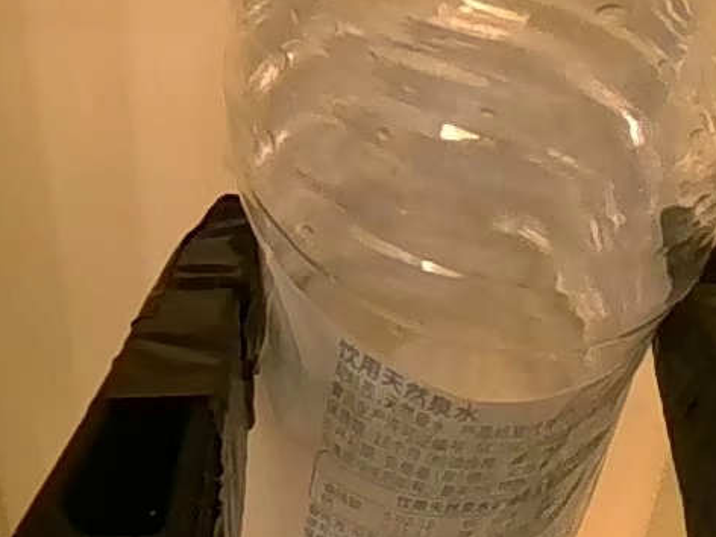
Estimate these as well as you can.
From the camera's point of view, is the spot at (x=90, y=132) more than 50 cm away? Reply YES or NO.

NO.

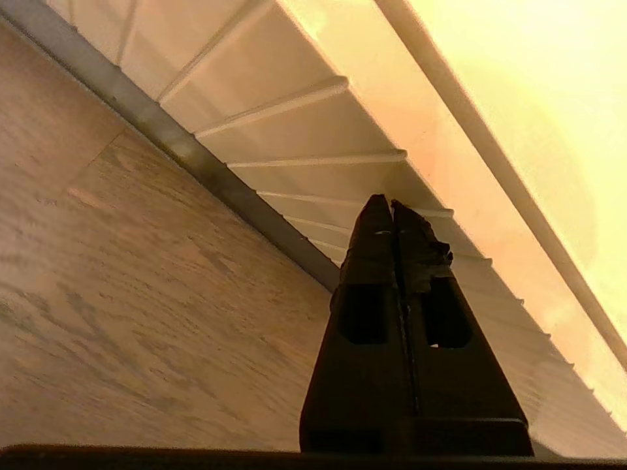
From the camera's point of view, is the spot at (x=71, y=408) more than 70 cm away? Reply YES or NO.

NO.

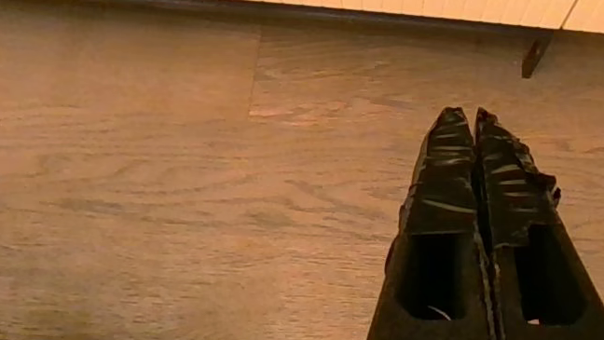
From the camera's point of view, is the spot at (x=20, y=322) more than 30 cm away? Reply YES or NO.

YES.

